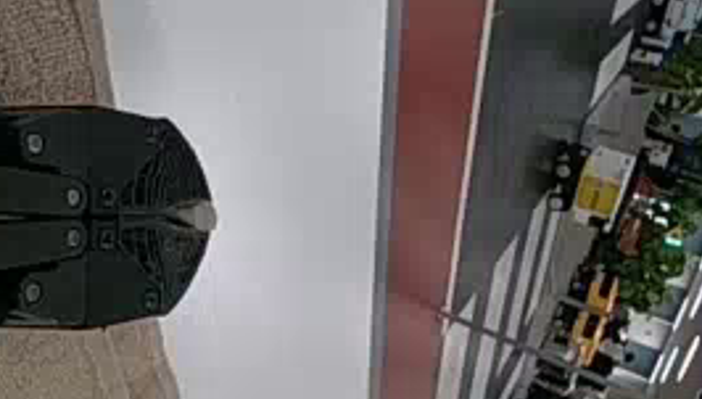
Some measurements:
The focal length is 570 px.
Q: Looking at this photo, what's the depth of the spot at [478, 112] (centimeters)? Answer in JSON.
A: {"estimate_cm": 319.4}
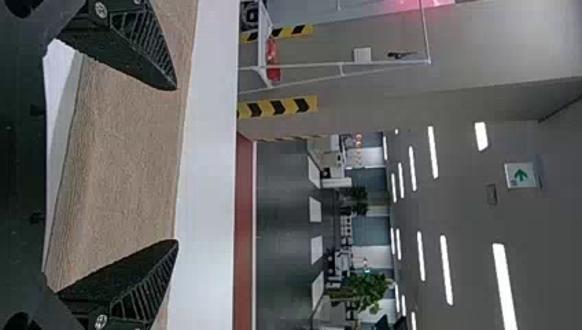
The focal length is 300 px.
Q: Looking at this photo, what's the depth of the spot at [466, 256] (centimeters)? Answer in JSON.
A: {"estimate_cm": 469.3}
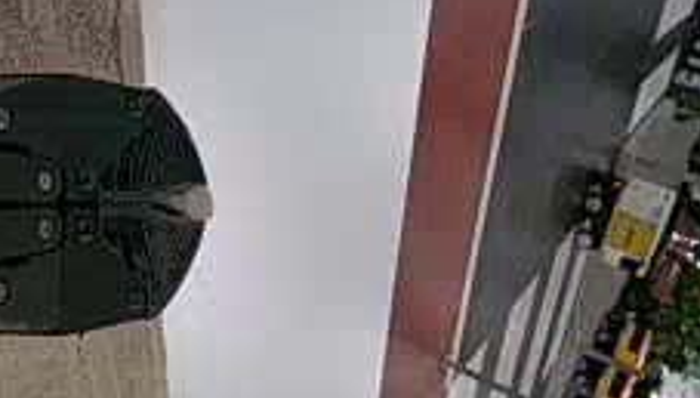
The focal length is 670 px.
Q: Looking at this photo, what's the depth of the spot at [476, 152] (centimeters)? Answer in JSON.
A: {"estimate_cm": 303.2}
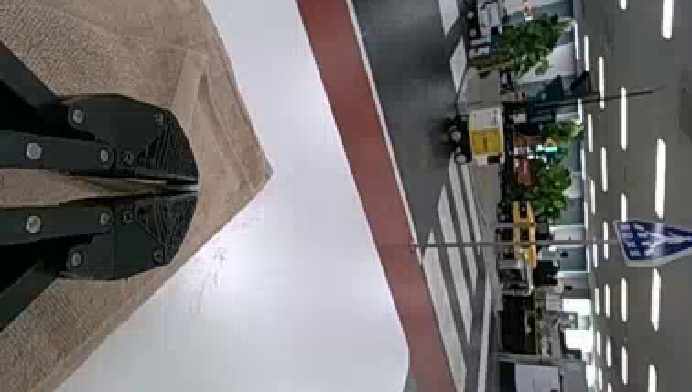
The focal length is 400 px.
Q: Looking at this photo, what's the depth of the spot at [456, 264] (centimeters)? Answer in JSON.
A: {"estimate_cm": 530.7}
